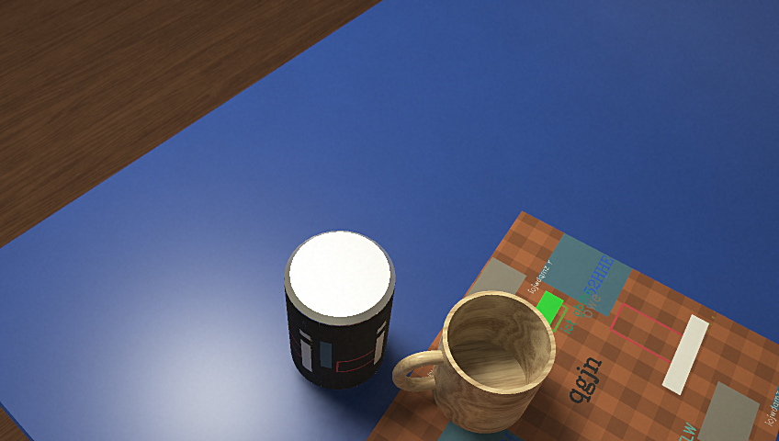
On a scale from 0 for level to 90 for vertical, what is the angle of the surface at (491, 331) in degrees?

89°

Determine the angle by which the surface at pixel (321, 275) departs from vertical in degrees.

90°

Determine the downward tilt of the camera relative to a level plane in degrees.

53°

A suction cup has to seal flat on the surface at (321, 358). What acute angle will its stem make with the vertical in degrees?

90°

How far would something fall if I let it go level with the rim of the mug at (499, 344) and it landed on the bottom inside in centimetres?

7.0 cm

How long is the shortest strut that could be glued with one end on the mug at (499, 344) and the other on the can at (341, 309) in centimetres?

1.8 cm

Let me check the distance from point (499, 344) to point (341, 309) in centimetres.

16.3 cm

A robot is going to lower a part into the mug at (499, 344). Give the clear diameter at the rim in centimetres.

7.2 cm

